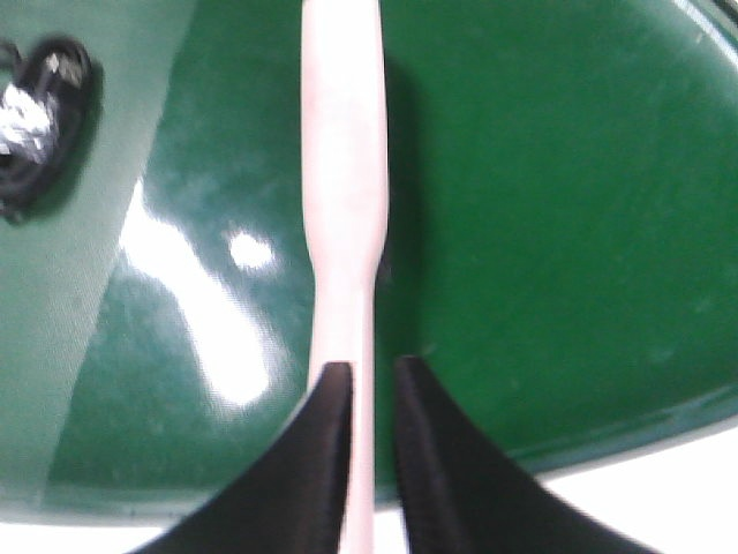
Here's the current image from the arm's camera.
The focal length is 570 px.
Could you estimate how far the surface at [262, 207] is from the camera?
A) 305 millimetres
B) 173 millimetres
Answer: A) 305 millimetres
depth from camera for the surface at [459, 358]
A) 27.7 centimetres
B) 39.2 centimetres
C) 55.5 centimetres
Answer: A) 27.7 centimetres
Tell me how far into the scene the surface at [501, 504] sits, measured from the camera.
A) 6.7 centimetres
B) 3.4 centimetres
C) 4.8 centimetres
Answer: A) 6.7 centimetres
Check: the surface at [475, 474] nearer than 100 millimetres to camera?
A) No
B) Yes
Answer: B) Yes
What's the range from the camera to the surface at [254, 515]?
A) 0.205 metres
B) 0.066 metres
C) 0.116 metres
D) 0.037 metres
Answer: B) 0.066 metres
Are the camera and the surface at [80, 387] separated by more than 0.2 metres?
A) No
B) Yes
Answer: B) Yes
